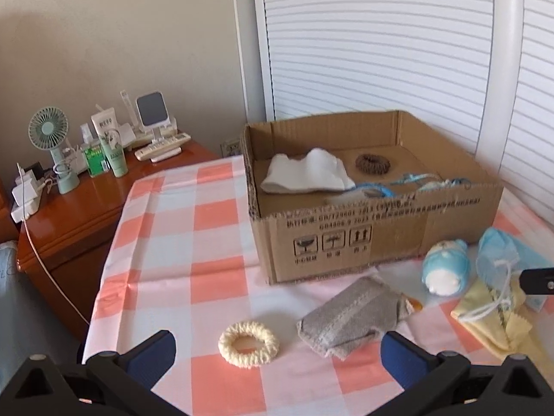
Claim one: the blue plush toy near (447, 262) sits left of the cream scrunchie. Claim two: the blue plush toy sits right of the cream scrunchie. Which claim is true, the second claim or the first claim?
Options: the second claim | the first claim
the second claim
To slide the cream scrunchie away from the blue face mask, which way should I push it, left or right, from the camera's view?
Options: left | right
left
